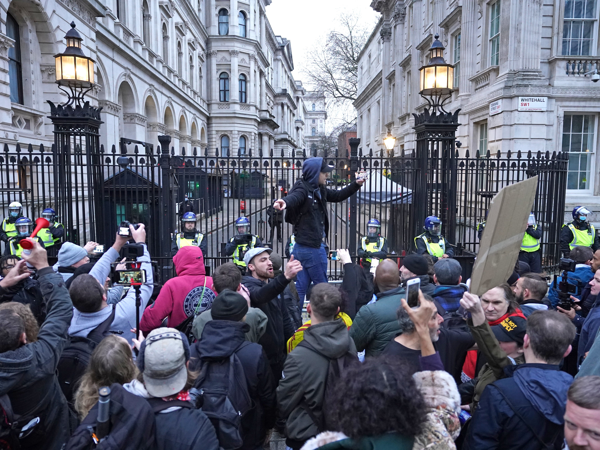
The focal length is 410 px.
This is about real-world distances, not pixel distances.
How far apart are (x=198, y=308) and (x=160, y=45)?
28.9m

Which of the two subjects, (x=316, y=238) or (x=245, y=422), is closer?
(x=245, y=422)

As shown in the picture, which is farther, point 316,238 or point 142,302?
point 316,238

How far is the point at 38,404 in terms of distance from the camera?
246cm

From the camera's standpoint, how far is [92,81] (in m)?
7.29

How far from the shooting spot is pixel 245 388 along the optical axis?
263 cm

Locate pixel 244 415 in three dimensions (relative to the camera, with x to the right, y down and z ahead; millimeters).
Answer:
(-369, 1262, 2701)

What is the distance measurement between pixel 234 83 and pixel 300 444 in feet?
156

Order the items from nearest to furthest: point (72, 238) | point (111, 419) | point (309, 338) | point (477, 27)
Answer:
1. point (111, 419)
2. point (309, 338)
3. point (72, 238)
4. point (477, 27)

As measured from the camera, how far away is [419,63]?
22.9 m

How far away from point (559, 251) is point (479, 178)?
13.7 feet

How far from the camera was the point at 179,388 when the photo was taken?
6.64 feet

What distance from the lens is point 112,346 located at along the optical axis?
7.58 feet

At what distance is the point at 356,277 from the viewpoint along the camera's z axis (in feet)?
13.3

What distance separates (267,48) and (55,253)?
59.1 m

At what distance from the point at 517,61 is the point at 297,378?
1403 centimetres

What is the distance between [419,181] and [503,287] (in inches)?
186

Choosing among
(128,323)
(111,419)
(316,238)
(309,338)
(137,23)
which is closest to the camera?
(111,419)

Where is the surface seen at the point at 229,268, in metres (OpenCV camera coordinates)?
(-0.59, 0.36, 3.43)

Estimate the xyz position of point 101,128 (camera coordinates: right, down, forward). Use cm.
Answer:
(-920, -449, 1906)

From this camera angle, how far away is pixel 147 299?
12.4ft

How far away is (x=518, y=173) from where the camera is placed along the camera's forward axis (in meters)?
7.64
